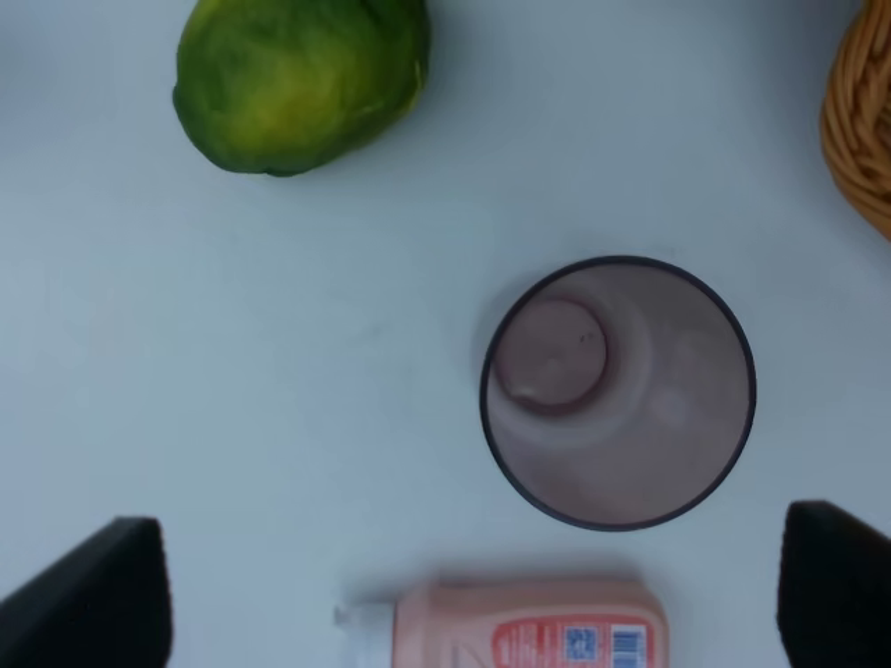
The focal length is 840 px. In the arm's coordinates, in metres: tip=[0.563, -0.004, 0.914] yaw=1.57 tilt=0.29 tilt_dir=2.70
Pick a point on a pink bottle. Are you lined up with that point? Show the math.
Pink bottle: at (546, 625)
Going straight down, the gripper lands at: (389, 358)
Gap right in the image ≈ 0.050 m
Gap up in the image ≈ -0.088 m
Image right, in the arm's axes = (cos(yaw), sin(yaw)) = (cos(1.57), sin(1.57)) = (0.001, 1.000)
Image up, in the arm's axes = (-sin(yaw), cos(yaw)) = (-1.000, 0.001)
Move = gap right · image right + gap up · image up = 0.050 · (0.001, 1.000) + (-0.088) · (-1.000, 0.001) = (0.088, 0.050) m
Goal = tip + move = (0.563, -0.004) + (0.088, 0.050) = (0.651, 0.046) m
Distance to move = √(0.088² + 0.050²) = 0.101 m
Lined up (within 0.02 m)? 0.101 ≥ 0.02, so no
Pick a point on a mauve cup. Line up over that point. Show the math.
Mauve cup: at (617, 390)
Going straight down, the gripper lands at: (389, 358)
Gap right in the image ≈ 0.080 m
Gap up in the image ≈ -0.010 m
Image right, in the arm's axes = (cos(yaw), sin(yaw)) = (cos(1.57), sin(1.57)) = (0.001, 1.000)
Image up, in the arm's axes = (-sin(yaw), cos(yaw)) = (-1.000, 0.001)
Move = gap right · image right + gap up · image up = 0.080 · (0.001, 1.000) + (-0.010) · (-1.000, 0.001) = (0.010, 0.080) m
Goal = tip + move = (0.563, -0.004) + (0.010, 0.080) = (0.573, 0.076) m
Distance to move = √(0.010² + 0.080²) = 0.081 m
Lined up to begin with (within 0.02 m)? 0.081 ≥ 0.02, so no
